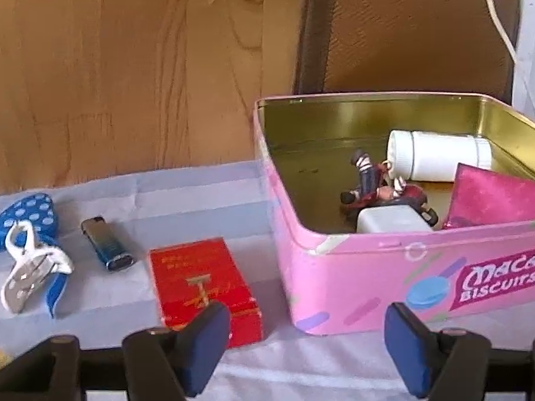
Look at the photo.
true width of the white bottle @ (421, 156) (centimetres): 4.8
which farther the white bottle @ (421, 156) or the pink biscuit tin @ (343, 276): white bottle
